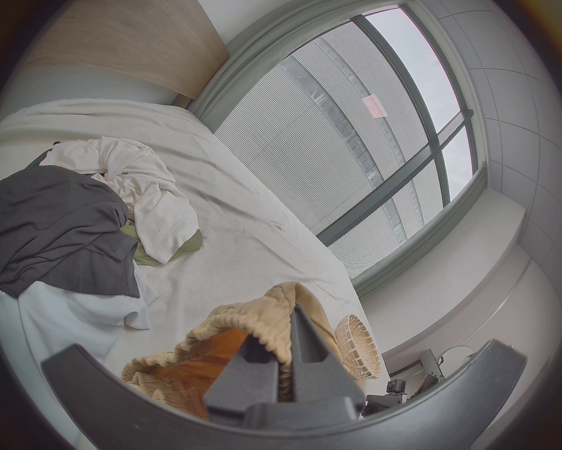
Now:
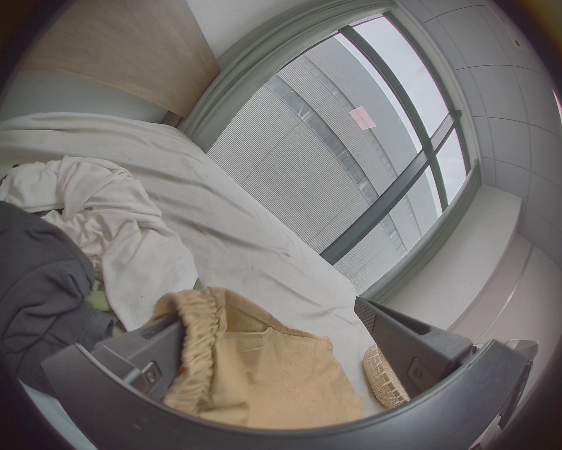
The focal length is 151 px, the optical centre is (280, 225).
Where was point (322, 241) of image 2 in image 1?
[321, 222]
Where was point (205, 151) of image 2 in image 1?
[213, 131]
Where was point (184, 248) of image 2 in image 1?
[191, 207]
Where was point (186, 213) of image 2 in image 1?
[194, 183]
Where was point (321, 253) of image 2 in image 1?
[320, 232]
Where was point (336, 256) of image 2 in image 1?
[334, 236]
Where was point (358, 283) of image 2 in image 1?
[352, 264]
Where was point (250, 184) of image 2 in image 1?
[254, 163]
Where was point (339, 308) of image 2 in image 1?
[322, 281]
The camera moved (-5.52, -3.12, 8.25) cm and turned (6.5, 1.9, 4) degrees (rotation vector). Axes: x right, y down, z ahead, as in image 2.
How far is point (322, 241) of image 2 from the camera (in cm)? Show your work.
In image 1: (321, 222)
Lens distortion: small
Without the rotation = (321, 222) rotated by (-6.5, -1.9, -4) degrees = (316, 236)
Disparity in x = 316 - 322 = -6 px, too small to triangulate
Depth ~ 137.1 cm
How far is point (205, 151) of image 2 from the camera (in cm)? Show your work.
In image 1: (213, 131)
Lens distortion: too large to triangulate
Depth ~ 88.0 cm
